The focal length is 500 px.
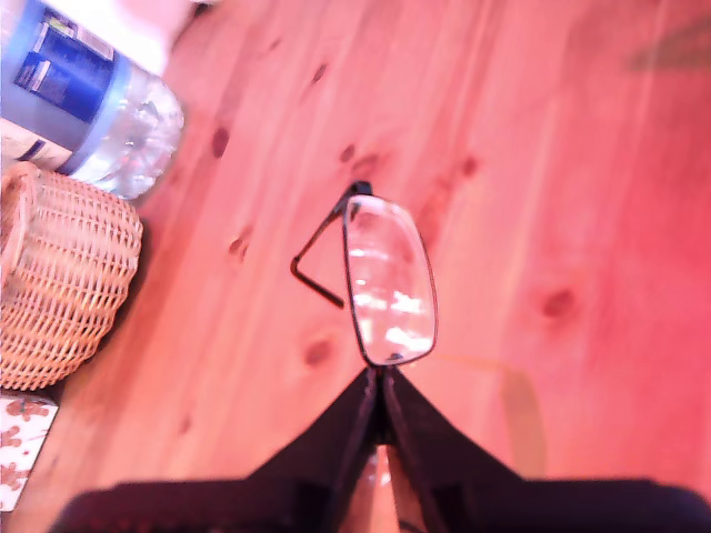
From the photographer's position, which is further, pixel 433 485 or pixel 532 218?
pixel 532 218

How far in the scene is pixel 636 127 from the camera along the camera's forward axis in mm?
243

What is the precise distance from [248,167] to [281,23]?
0.552ft

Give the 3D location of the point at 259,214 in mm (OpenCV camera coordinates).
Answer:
(-88, -49, 424)

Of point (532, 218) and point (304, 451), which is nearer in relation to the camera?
point (304, 451)

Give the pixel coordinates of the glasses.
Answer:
(388, 283)

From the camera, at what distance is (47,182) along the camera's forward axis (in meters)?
0.47

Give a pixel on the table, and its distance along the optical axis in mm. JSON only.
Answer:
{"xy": [556, 156], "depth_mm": 265}

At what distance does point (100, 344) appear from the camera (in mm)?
532

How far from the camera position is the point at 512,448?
8.89 inches

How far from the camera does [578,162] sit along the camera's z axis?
0.837 ft

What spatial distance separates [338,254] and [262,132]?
186 millimetres

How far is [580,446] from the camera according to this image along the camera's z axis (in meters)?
0.21

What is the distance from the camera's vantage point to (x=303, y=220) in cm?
38.3

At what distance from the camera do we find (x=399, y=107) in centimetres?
35.8

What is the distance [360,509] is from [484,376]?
158 mm

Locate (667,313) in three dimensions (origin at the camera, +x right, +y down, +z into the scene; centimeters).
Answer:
(12.4, 1.7, 20.6)

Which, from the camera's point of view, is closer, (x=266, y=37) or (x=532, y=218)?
(x=532, y=218)

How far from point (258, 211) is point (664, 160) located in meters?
0.30
